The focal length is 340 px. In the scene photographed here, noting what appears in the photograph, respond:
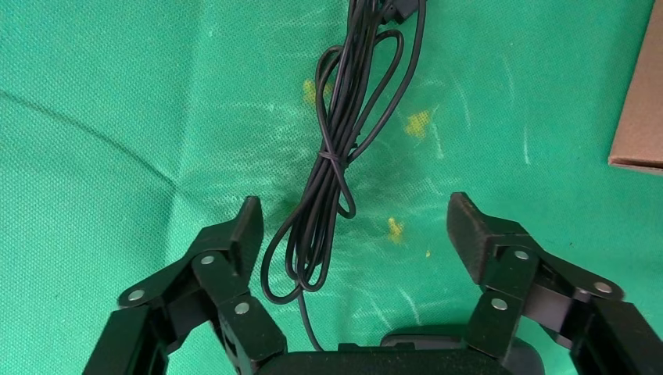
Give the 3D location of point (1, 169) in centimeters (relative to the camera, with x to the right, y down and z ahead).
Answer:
(-14.6, -1.0, 14.9)

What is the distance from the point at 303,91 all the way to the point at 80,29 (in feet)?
0.33

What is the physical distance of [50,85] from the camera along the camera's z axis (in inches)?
5.83

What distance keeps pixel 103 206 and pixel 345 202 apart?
119 millimetres

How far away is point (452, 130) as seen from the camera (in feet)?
0.65

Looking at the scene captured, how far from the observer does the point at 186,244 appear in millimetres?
174

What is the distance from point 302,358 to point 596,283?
85 mm

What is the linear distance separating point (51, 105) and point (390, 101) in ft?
0.52

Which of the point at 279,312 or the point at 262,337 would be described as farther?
the point at 279,312

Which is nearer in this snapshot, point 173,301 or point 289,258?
point 173,301

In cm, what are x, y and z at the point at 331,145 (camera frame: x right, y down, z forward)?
(-0.1, -2.2, 16.1)

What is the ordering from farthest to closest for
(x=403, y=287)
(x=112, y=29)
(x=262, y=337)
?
(x=403, y=287) > (x=112, y=29) > (x=262, y=337)

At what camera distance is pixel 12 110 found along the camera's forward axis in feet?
0.48

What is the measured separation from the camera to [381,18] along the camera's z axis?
16.8cm

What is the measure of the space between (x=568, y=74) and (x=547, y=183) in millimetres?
68

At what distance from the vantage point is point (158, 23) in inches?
6.03

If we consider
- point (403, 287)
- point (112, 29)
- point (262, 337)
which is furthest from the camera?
point (403, 287)

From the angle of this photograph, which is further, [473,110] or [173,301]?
[473,110]

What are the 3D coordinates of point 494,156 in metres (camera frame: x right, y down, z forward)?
(0.098, -0.021, 0.206)

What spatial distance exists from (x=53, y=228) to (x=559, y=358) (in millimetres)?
333

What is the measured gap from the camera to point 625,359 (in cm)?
7.4

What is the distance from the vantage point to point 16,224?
15.4 centimetres

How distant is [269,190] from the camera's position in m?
0.18
